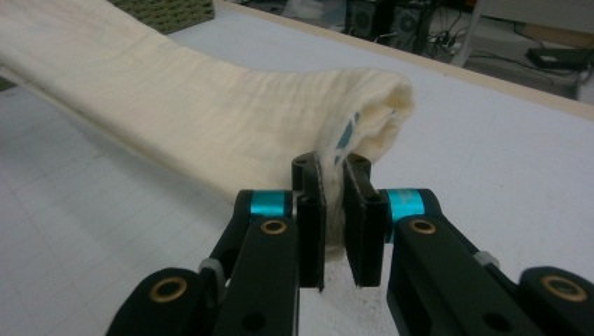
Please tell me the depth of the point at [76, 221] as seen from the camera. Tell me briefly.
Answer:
The point at [76, 221] sits 0.221 metres from the camera.
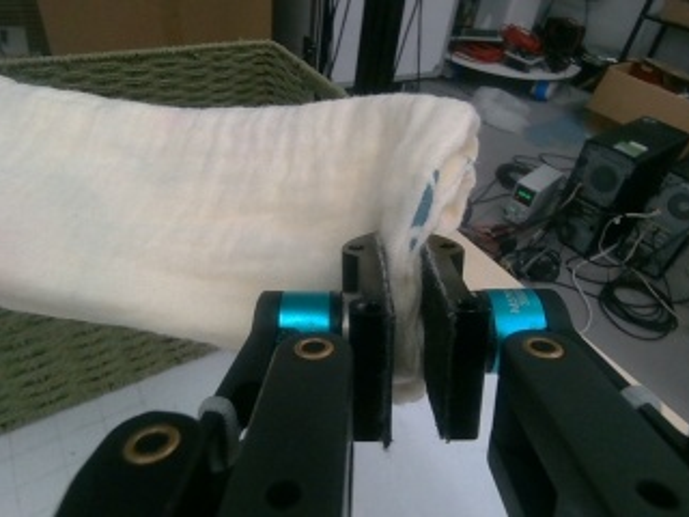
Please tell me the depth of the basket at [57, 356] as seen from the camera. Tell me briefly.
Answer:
The basket at [57, 356] sits 0.262 metres from the camera.
